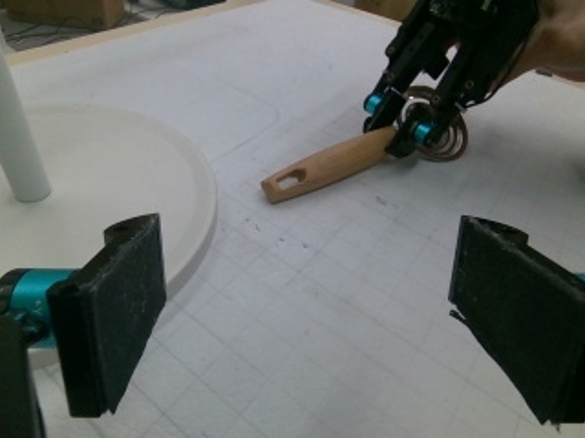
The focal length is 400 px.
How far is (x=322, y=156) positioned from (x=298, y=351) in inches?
5.45

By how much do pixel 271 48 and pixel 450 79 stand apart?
24.9 centimetres

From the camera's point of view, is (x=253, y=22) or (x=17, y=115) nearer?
(x=17, y=115)

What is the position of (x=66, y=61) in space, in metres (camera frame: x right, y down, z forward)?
(-0.216, -0.152, 0.363)

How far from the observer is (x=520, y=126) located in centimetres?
39.9

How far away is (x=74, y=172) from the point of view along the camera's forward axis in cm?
23.3

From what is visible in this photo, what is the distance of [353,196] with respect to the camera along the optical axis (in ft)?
0.90

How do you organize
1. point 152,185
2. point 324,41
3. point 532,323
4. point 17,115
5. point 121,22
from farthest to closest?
point 121,22, point 324,41, point 152,185, point 17,115, point 532,323

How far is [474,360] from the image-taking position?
0.641 ft

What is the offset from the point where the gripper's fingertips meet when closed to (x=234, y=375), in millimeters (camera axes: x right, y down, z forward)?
(-29, 61, 57)

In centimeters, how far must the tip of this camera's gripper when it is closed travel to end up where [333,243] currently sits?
12.7

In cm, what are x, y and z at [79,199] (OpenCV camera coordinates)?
(-12.1, -1.1, 21.7)

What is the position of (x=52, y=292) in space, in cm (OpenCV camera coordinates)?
(-3.9, 1.2, 6.1)

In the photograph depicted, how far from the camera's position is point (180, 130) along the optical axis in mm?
304

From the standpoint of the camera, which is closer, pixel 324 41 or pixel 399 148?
pixel 399 148

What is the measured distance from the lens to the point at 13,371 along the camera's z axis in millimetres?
50

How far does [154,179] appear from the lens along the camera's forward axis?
0.787ft

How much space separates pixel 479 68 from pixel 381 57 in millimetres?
236

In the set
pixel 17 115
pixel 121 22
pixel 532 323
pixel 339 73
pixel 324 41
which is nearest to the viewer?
pixel 532 323

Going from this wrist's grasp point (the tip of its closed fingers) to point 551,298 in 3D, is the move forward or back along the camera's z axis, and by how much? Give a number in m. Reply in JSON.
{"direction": "back", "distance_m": 0.041}

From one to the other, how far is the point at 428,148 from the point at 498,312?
254 mm

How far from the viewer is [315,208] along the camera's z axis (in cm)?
25.9

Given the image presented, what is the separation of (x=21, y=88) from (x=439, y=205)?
1.140ft

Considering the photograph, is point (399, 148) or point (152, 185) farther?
point (399, 148)

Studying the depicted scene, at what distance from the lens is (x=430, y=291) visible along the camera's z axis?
0.22 meters

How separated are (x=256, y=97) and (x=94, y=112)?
0.465 feet

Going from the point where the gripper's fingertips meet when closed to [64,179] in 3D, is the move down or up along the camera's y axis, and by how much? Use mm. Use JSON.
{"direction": "up", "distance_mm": 29}
